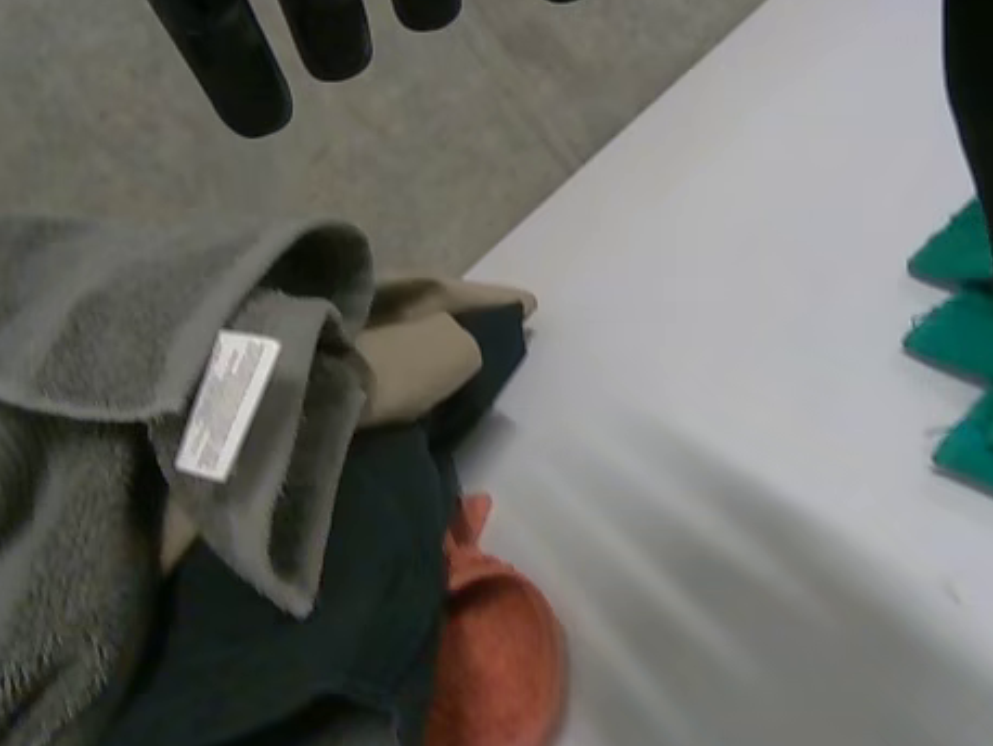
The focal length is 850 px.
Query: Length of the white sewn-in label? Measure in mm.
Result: 45
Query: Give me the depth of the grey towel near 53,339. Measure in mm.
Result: 302
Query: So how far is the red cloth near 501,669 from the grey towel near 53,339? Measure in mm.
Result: 197
